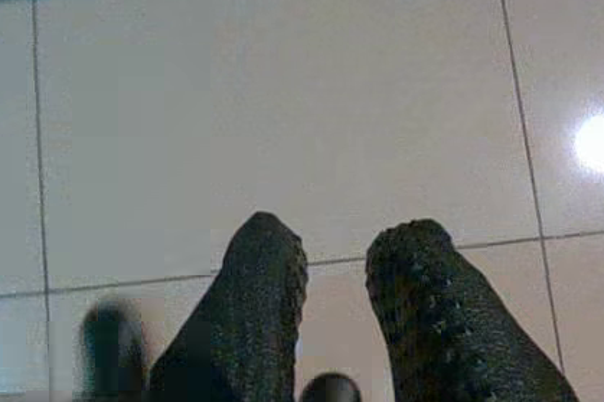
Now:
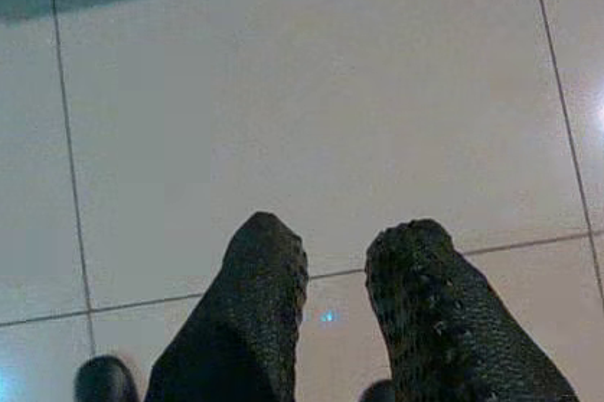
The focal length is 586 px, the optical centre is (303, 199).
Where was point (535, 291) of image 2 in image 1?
hidden
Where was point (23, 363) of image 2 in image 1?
out of view
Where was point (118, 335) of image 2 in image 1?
[74, 316]
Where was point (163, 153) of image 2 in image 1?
[132, 140]
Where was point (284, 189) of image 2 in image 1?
[249, 181]
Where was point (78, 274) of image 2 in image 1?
[39, 254]
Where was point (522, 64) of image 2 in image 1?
[484, 74]
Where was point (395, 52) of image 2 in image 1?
[364, 55]
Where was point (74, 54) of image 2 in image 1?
[49, 37]
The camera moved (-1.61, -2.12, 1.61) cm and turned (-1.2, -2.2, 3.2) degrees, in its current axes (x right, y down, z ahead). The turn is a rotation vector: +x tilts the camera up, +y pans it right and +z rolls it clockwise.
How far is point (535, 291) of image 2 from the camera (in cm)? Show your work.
Match in image 1: hidden, so can't triangulate
Depth by eye ~ 62.6 cm
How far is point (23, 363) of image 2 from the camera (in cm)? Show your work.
Match in image 1: out of view, so can't triangulate
Depth by eye ~ 67.1 cm
